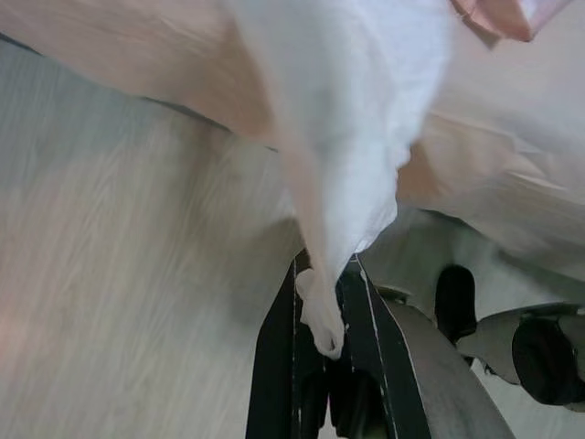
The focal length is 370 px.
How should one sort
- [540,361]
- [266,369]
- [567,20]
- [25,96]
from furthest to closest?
[25,96], [540,361], [567,20], [266,369]

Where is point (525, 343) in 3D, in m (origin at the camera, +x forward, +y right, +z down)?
(0.380, 0.235, 0.129)

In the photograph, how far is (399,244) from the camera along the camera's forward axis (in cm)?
68.0

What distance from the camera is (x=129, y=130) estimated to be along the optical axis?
0.624 meters

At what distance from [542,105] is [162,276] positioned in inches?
23.82

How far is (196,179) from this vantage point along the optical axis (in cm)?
64.0

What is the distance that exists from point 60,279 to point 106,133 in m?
0.267

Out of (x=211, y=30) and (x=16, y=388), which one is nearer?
(x=211, y=30)

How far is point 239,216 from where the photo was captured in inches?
25.74

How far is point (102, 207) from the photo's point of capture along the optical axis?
2.091 ft

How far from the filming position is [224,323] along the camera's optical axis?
0.672 m

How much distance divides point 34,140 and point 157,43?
1.642 ft

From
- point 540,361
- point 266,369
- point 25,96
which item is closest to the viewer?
point 266,369

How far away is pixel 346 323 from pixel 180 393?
72.6 centimetres

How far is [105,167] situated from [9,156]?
15.8 centimetres

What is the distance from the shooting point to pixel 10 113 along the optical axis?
2.009ft

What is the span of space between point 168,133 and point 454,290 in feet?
1.861

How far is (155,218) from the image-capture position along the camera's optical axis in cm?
64.3

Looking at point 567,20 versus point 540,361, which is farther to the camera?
point 540,361

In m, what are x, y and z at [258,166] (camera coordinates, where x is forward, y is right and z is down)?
(0.649, -0.067, -0.089)

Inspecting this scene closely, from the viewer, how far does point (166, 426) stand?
27.41 inches

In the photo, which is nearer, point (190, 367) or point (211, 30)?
point (211, 30)

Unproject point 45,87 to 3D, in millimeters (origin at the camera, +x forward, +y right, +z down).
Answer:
(611, -417, -217)
